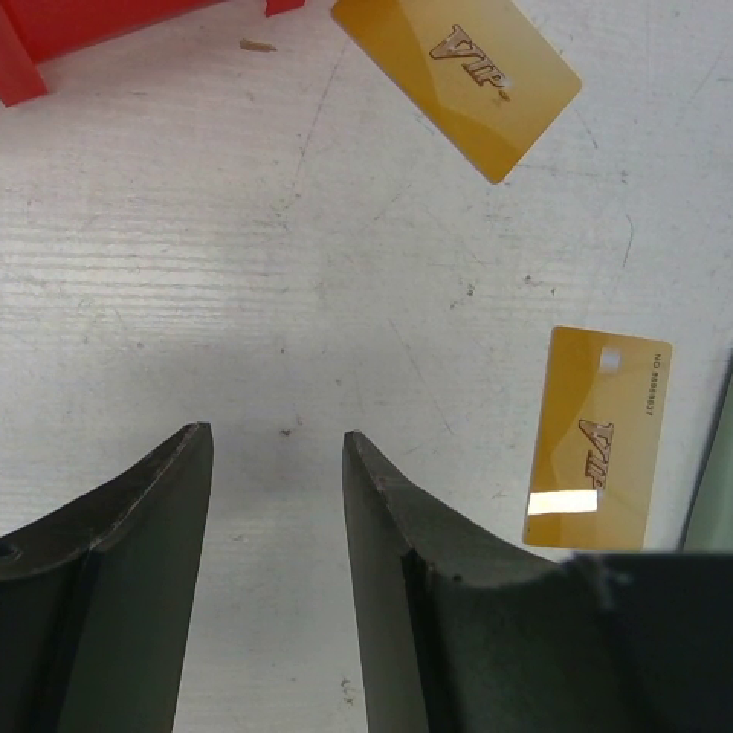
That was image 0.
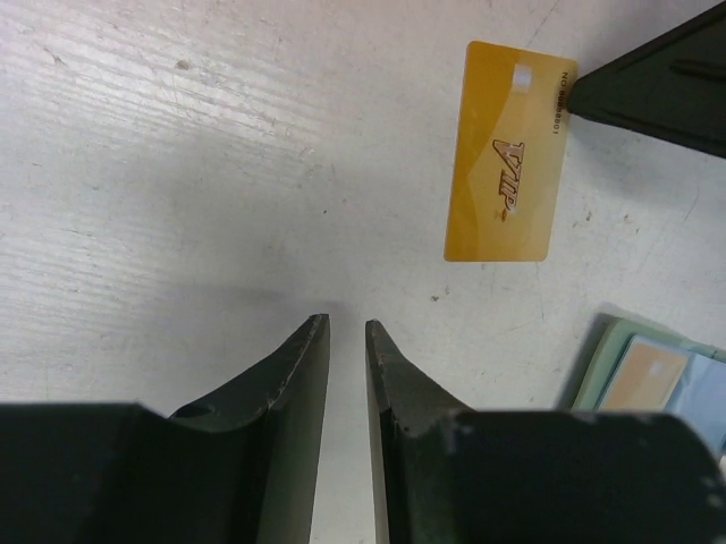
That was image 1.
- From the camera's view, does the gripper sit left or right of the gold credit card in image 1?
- left
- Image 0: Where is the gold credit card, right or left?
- right
